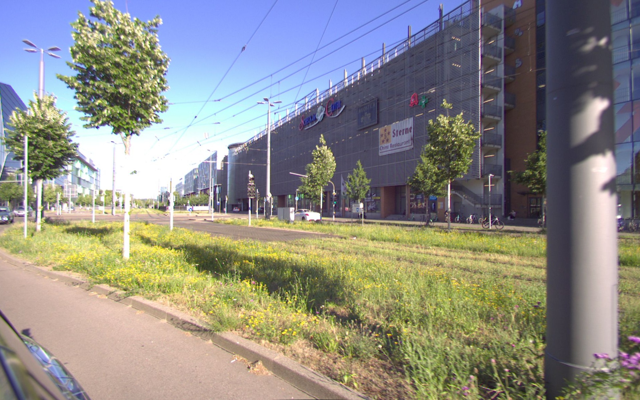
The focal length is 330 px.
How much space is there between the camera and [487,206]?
34558 millimetres

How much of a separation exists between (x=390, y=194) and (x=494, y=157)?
15.7 m

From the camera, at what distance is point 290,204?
261 ft

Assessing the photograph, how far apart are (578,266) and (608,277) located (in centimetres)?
168

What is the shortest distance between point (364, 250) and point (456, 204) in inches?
1223

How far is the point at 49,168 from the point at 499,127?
128 ft

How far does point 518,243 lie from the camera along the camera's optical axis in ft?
40.2

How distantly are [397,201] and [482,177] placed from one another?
1584cm

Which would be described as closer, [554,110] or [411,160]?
[554,110]

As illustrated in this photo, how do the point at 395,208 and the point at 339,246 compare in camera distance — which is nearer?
the point at 339,246

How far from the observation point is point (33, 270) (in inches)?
287

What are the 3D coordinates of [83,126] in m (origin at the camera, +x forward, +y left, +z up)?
(7.91, 5.49, 1.67)

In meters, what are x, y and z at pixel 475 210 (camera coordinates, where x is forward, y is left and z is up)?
(36.66, -17.74, -1.25)

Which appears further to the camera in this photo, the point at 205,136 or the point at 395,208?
the point at 395,208

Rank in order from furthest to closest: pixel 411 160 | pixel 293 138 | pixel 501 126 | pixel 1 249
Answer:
1. pixel 293 138
2. pixel 411 160
3. pixel 501 126
4. pixel 1 249

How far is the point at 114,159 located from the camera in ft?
192

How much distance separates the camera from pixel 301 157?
239 ft

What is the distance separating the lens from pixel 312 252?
11831 millimetres

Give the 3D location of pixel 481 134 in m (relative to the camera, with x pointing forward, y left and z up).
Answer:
(16.26, -8.13, 3.05)

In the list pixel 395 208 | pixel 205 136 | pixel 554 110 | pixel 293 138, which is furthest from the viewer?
pixel 293 138

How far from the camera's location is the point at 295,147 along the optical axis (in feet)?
249

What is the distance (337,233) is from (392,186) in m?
29.2

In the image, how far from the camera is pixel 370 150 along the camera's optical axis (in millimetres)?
51562
